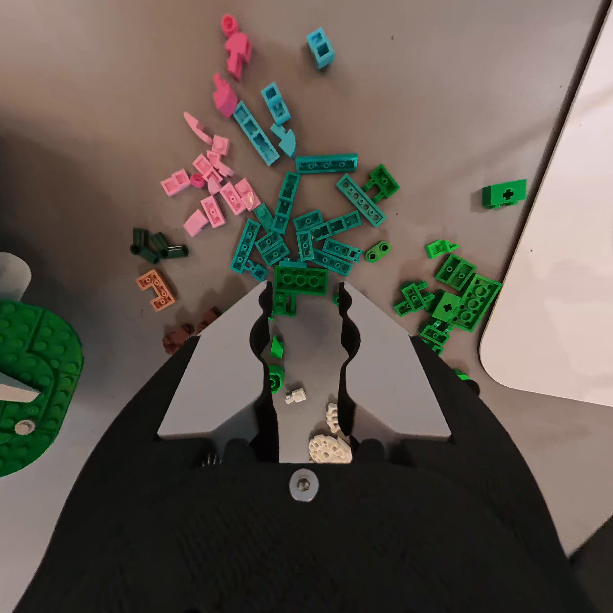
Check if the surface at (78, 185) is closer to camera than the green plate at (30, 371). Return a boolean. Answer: False
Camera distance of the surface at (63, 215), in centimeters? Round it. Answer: 16 centimeters
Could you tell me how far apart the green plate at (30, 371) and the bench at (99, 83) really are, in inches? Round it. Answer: 6 inches
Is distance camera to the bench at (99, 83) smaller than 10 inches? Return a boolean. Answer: True
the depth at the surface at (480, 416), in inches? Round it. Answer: 3 inches
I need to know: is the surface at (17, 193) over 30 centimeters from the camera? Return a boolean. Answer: False
